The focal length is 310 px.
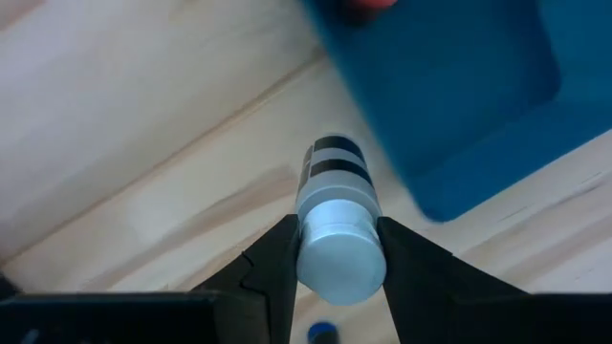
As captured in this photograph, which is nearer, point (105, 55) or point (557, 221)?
point (105, 55)

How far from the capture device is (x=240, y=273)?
66 mm

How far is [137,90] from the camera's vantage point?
0.250 meters

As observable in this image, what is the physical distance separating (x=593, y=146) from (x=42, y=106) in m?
0.486

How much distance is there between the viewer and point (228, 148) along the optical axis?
26.8cm

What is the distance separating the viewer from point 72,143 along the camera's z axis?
25.8cm

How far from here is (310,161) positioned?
0.142 metres

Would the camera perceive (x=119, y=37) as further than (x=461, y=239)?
No

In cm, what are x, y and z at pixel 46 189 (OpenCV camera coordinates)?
(-22.9, 1.3, 26.7)

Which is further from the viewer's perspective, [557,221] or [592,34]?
[557,221]

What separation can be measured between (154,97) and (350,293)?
9.20 inches

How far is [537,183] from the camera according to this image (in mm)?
295

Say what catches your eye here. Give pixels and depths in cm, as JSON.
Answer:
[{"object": "small bottle", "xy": [337, 229], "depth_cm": 8.7}]

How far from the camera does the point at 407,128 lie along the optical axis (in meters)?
0.273

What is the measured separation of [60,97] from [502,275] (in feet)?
1.454

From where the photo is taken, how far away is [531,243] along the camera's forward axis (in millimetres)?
313

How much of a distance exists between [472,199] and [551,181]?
0.134 m

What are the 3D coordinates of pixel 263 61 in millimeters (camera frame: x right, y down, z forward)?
(-37, -91, 250)
